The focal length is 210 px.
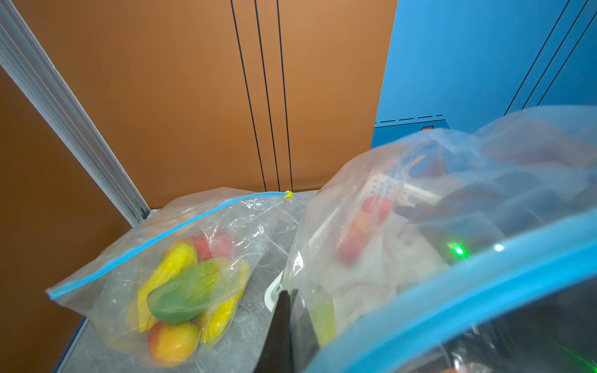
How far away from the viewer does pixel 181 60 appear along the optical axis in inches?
14.73

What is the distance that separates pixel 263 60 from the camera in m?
0.387

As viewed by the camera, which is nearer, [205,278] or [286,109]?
[205,278]

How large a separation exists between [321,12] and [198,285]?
0.438 metres

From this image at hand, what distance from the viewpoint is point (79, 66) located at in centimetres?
36.5

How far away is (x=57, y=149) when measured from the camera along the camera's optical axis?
1.278ft

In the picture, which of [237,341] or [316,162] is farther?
[316,162]

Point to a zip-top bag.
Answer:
(420, 226)

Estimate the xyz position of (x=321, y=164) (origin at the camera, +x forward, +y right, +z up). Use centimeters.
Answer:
(54.3, 7.7, 4.5)

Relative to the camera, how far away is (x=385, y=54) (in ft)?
1.311

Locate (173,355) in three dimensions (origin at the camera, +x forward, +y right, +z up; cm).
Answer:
(25.0, -14.2, -19.3)

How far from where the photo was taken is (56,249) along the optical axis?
1.218 feet

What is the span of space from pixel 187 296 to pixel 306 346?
25.8cm

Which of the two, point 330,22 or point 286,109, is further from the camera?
point 286,109

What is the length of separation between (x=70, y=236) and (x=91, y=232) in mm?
44

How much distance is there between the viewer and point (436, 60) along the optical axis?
1.368ft

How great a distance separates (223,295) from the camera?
0.291 meters

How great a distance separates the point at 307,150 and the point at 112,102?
0.408m
